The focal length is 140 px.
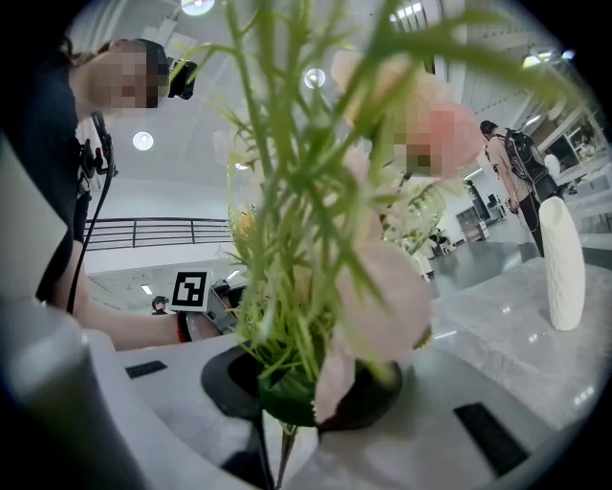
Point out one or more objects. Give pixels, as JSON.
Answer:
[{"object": "vase", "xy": [563, 263]}]

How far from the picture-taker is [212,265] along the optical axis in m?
3.741
